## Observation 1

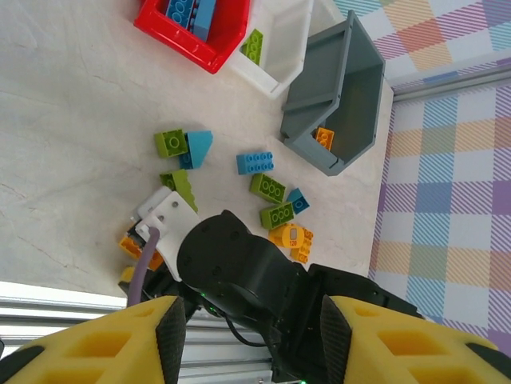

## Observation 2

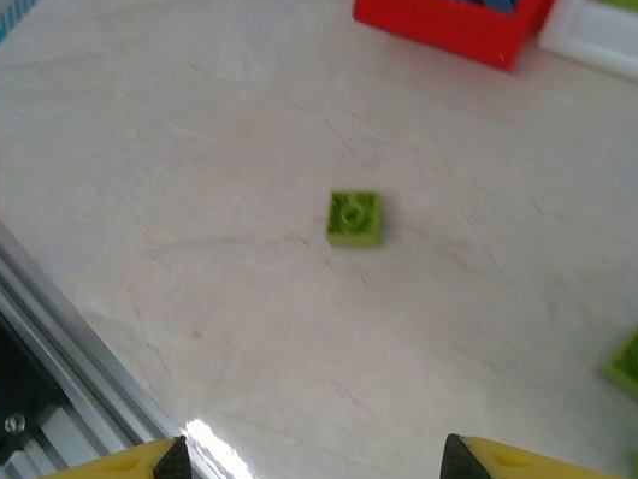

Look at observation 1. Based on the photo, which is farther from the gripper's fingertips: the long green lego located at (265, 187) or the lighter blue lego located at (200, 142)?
long green lego
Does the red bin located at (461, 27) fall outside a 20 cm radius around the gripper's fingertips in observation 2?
yes
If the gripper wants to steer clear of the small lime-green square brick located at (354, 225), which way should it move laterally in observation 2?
left
